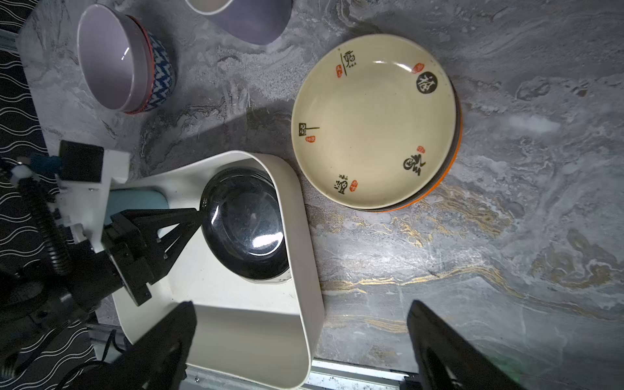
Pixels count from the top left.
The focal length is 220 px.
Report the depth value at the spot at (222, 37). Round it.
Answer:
30 cm
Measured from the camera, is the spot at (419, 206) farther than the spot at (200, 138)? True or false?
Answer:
false
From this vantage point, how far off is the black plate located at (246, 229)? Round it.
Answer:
30 cm
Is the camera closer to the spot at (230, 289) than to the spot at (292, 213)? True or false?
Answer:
false
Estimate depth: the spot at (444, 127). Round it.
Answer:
19 cm
